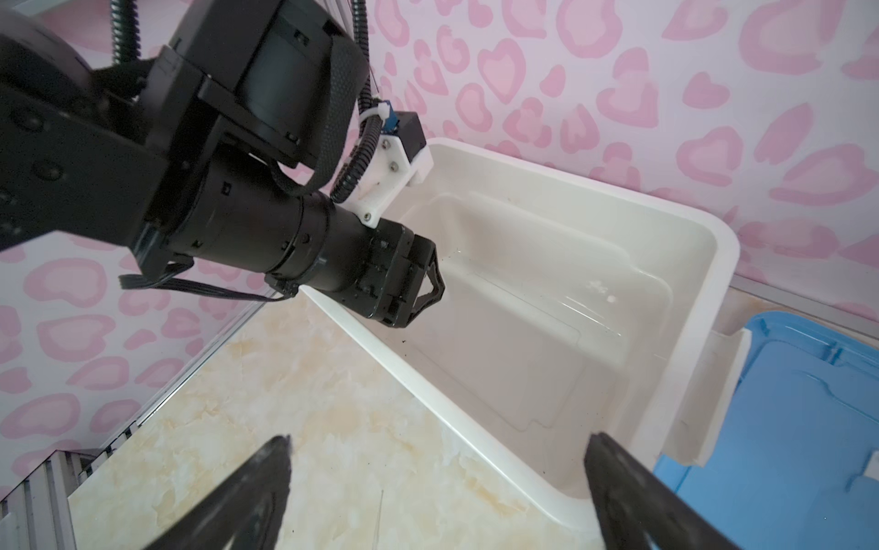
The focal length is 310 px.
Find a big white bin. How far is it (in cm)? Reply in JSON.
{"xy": [556, 346], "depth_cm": 37.5}
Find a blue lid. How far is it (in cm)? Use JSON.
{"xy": [785, 486], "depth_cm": 26.4}
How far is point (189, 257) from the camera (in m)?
0.146
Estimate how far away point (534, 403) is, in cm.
34.8
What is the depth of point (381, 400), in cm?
39.3
